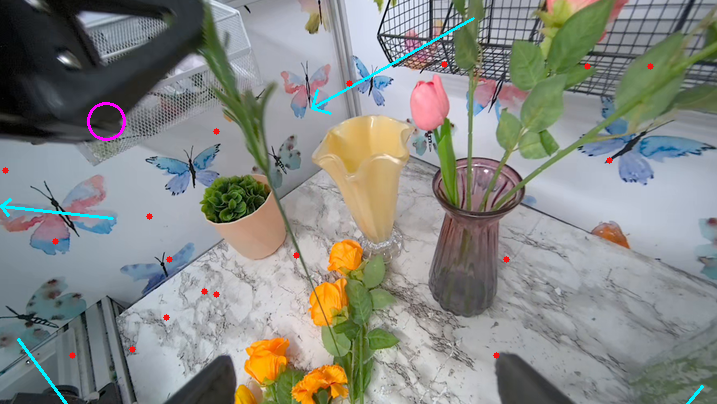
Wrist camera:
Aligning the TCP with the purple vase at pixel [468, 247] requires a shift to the right.
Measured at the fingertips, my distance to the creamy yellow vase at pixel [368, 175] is 0.284 meters.
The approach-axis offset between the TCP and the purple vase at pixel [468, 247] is 0.220 meters.
